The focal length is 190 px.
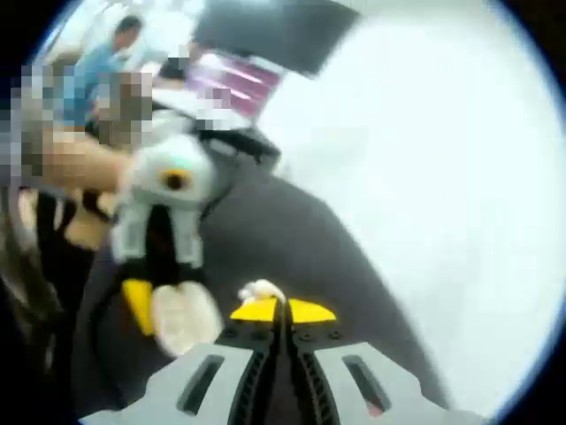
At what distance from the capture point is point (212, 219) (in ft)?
0.984

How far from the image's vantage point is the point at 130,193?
5.37 inches

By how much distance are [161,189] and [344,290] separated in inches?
14.56

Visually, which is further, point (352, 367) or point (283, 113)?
point (283, 113)

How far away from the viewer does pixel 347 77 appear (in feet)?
2.998

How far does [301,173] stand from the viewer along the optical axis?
1088 mm

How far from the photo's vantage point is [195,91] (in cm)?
57.2

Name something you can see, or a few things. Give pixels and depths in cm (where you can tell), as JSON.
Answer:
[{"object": "small white earphone", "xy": [261, 289]}, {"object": "black worktop", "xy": [292, 230], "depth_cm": 44.2}]

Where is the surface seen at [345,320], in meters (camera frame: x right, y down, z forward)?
(0.110, 0.189, 0.281)

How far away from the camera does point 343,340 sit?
6.3 centimetres

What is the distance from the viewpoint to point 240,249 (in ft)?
0.938

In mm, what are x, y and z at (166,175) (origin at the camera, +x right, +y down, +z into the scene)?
(-100, -32, 135)

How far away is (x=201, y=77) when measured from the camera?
1.818 ft

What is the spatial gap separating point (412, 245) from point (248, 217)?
0.506 meters

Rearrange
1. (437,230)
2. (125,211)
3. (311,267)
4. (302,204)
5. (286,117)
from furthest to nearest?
(286,117) > (302,204) > (437,230) > (311,267) > (125,211)

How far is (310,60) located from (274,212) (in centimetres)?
49.7

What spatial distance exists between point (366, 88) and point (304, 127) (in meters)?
0.508

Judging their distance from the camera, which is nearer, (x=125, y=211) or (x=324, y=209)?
(x=125, y=211)
